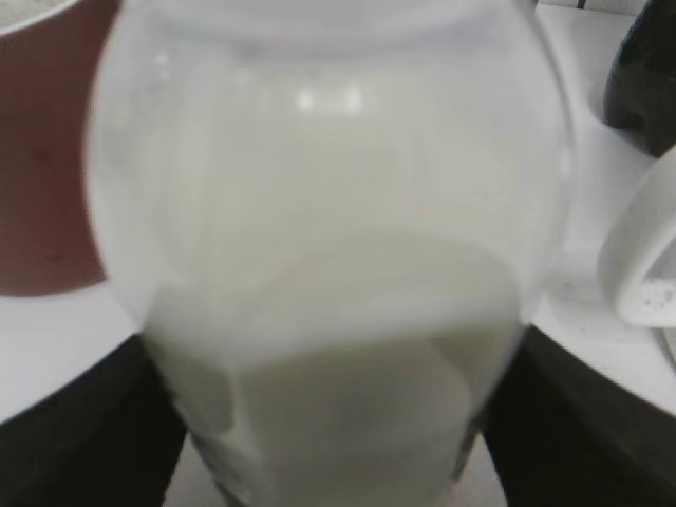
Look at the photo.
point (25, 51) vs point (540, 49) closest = Point (25, 51)
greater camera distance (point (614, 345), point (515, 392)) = Point (614, 345)
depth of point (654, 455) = 6.4 cm
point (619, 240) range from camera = 11.8 cm
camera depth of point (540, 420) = 8.7 cm
